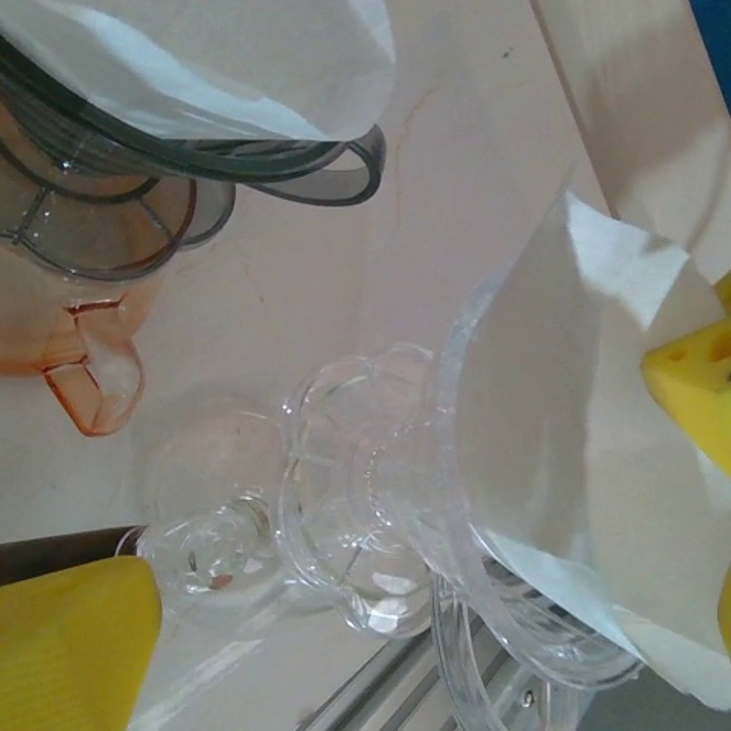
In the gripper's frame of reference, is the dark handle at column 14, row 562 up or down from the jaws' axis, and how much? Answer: Move the gripper 5.5 cm down.
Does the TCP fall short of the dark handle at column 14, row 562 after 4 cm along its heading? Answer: yes
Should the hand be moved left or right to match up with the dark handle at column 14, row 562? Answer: Should be left.
